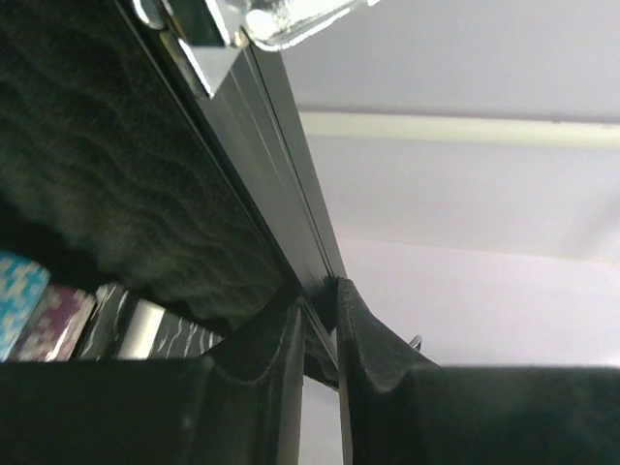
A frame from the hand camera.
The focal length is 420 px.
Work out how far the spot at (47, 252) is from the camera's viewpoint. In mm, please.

254 mm

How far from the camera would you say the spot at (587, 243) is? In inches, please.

26.5 in

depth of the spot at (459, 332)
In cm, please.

77.1 cm

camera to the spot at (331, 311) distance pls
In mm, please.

144 mm

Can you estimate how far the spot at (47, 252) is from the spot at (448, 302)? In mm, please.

701 mm

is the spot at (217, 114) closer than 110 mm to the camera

Yes

